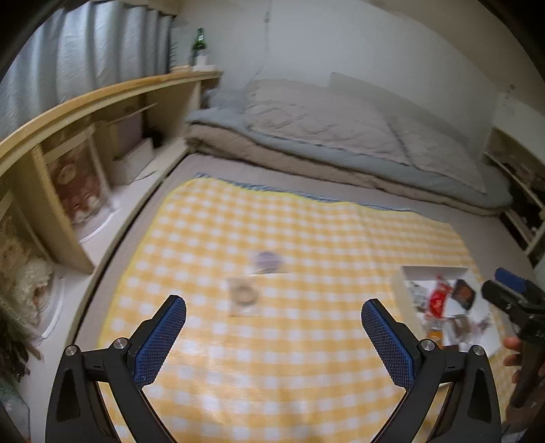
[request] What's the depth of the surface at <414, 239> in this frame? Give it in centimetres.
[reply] 52.5 cm
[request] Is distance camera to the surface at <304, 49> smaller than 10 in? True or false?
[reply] false
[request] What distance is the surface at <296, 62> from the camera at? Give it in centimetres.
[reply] 84.3 cm
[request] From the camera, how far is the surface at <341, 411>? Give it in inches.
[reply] 9.4 in
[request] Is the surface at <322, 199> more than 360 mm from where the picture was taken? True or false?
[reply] true
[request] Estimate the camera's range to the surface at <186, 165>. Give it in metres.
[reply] 0.677 m
